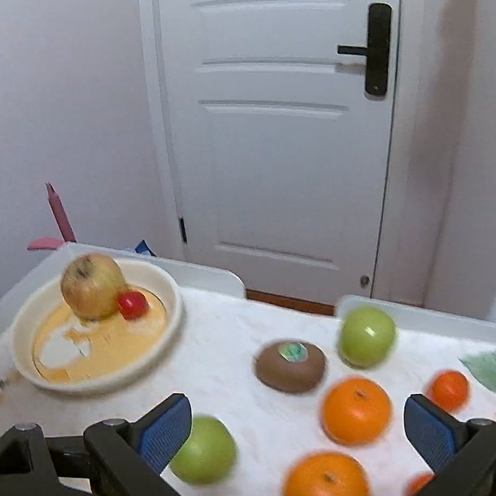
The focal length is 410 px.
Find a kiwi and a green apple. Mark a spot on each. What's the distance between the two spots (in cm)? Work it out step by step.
Kiwi: at (291, 366), depth: about 34.6 cm
Green apple: at (204, 450), depth: about 27.0 cm
Gap across the image: about 7.9 cm
Depth gap = 34.6 - 27.0 = 7.6 cm
Distance = sqrt(gap across the image^2 + depth gap^2) = sqrt(7.9^2 + 7.6^2) = 11.0 cm
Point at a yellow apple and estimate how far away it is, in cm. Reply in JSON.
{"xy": [92, 287], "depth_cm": 39.1}
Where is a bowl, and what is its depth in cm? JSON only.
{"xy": [31, 372], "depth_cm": 34.0}
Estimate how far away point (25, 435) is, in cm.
7.6
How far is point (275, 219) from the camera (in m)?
1.419
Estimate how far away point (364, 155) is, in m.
1.168
